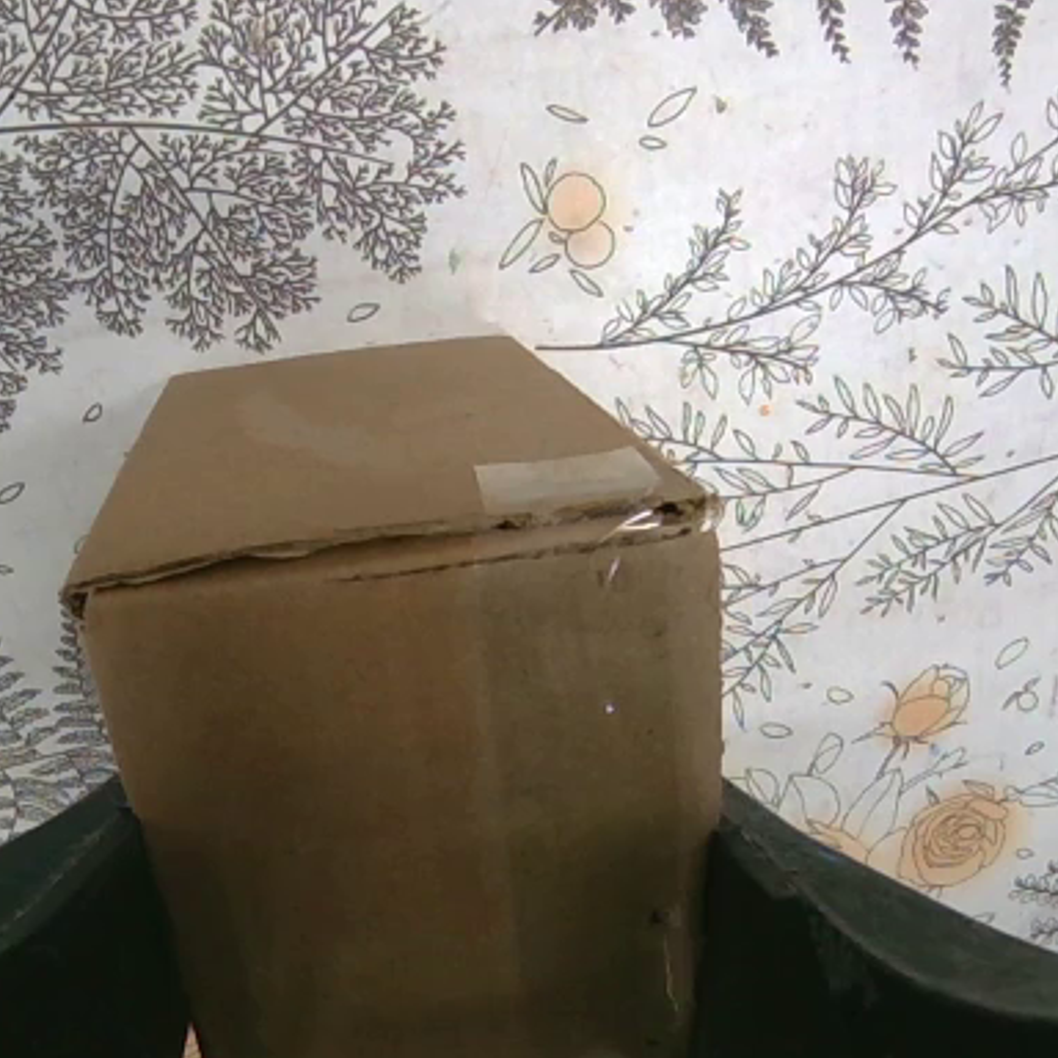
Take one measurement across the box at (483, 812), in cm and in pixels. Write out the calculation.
Actual span ≈ 6.0 cm
Endpoints: (139, 812), (714, 812)
Apparent span = 714 - 139 = 575 px
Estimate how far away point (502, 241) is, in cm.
18.6
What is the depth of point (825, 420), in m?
0.207
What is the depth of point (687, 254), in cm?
19.1
